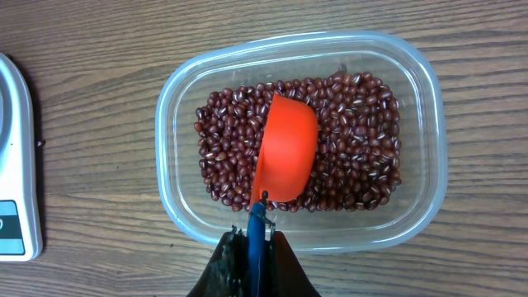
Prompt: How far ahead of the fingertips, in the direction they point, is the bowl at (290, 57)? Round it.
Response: 9 cm.

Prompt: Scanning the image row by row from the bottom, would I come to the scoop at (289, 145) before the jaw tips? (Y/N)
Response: N.

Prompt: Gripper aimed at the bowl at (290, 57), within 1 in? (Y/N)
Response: N.

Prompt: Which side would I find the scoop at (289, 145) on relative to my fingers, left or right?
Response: Right.

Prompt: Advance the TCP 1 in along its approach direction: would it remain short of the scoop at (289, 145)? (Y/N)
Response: Y.

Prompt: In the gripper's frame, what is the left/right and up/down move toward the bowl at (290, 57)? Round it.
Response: Right by 2 cm / up by 5 cm.

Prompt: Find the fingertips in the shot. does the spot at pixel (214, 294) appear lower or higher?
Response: Lower.

